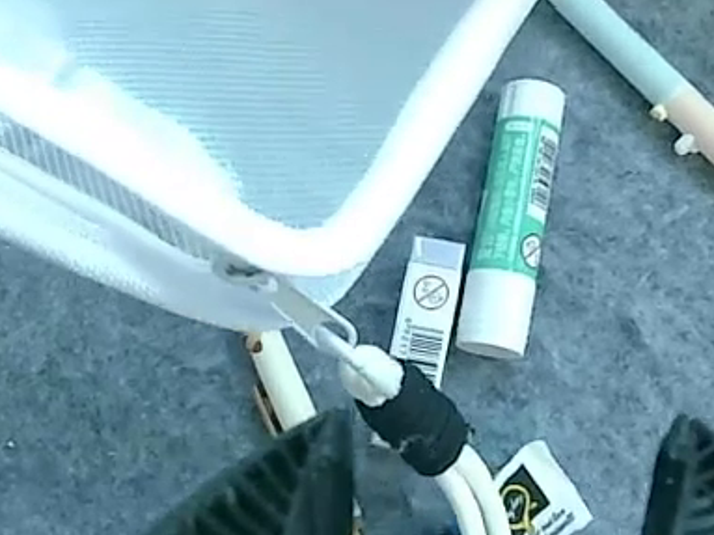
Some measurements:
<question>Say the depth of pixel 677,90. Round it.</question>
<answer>25 centimeters</answer>
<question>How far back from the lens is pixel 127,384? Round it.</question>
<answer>25 centimeters</answer>
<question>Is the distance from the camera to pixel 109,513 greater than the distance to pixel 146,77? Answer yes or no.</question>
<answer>yes</answer>
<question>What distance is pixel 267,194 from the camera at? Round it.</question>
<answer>16 centimeters</answer>
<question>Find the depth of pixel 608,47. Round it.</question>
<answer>26 centimeters</answer>
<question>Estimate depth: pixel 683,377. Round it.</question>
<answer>24 centimeters</answer>
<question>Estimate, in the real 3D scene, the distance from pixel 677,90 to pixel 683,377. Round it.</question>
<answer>9 centimeters</answer>
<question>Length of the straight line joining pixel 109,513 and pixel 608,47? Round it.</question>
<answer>20 centimeters</answer>
